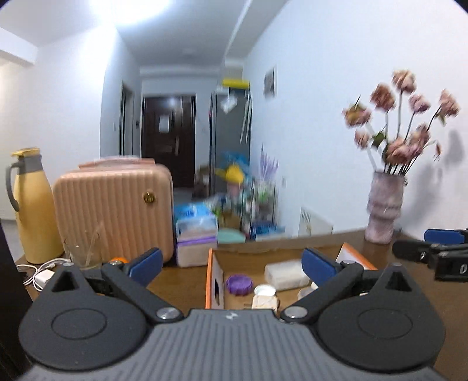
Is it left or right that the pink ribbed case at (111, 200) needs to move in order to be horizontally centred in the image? Right
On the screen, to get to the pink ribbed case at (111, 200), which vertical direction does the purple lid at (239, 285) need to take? Up
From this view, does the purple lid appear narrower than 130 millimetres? Yes
